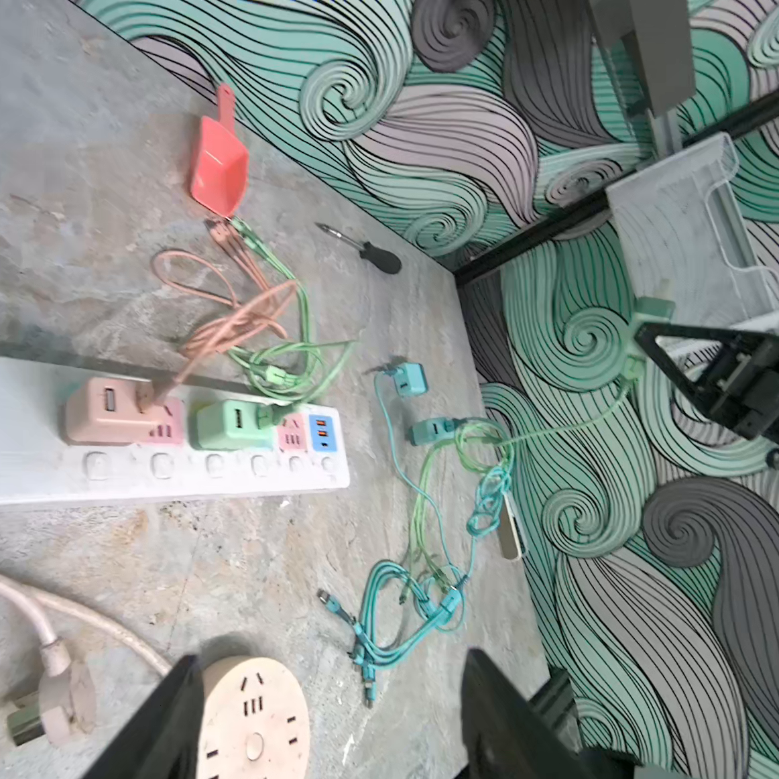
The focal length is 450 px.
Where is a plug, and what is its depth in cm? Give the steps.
Position in the image: (109, 414)
Endpoints: (116, 444), (118, 378)
Apparent size = √((118 − 116)² + (444 − 378)²) = 66 px
True size ≈ 3.7 cm
Distance = focal length × true size ÷ apparent size = 450 × 3.7 ÷ 66 = 25.2 cm
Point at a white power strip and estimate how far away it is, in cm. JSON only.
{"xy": [24, 470], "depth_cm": 24.5}
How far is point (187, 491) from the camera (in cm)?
31.5
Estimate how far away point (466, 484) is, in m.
0.702
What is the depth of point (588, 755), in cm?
51.0
